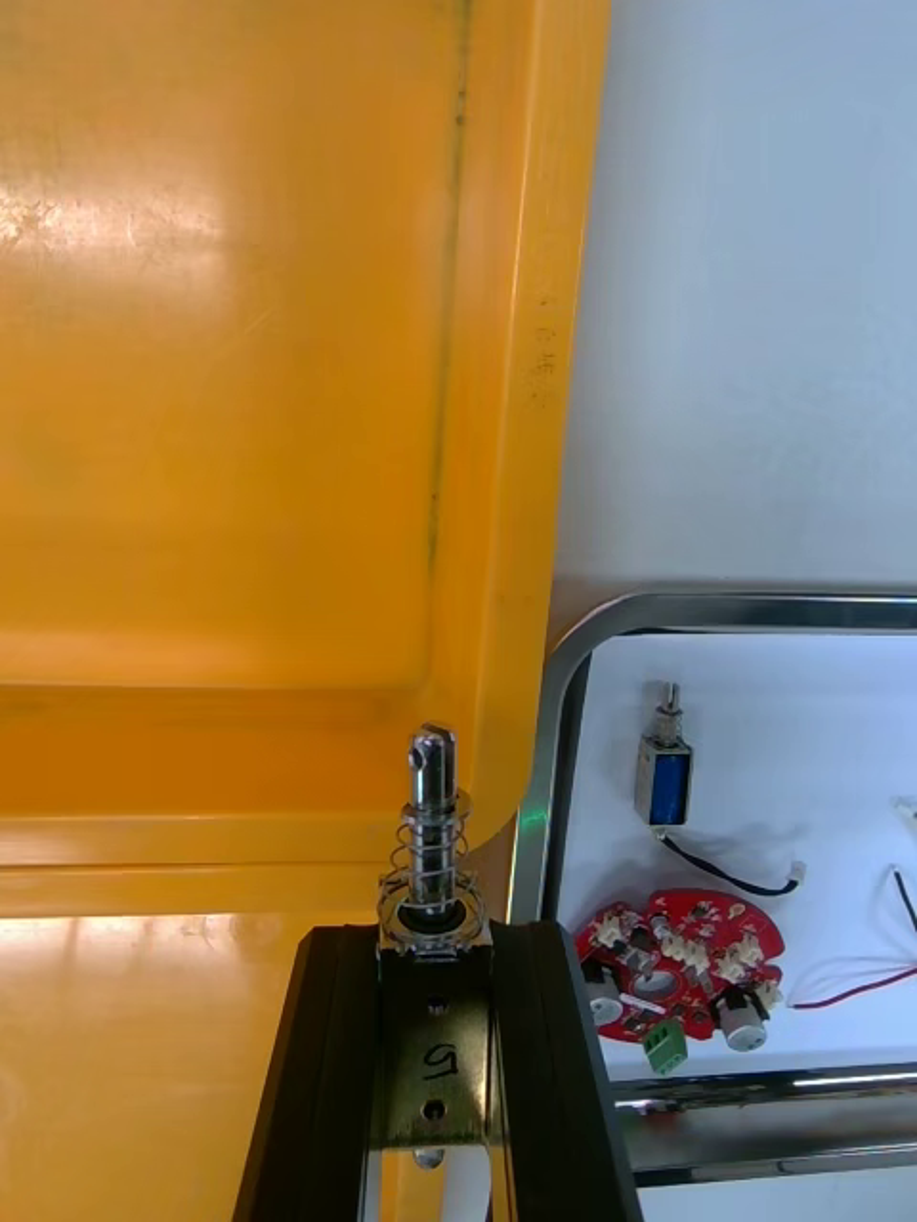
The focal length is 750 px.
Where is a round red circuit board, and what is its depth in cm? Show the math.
Pixel: (679, 951)
Edges: (615, 982), (782, 941)
Span in the image = √((782 − 615)² + (982 − 941)²) = 172 px
Physical span ≈ 6.7 cm
Depth = focal length × physical span / span in the image = 750 × 6.7 / 172 = 29.2 cm
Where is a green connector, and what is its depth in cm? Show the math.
Pixel: (667, 1045)
Edges: (646, 1054), (685, 1040)
Span in the image = √((685 − 646)² + (1054 − 1040)²) = 41 px
Physical span ≈ 1.7 cm
Depth = focal length × physical span / span in the image = 750 × 1.7 / 41 = 31.1 cm
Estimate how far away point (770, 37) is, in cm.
21.2
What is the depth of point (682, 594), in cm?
23.1
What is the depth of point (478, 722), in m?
0.190
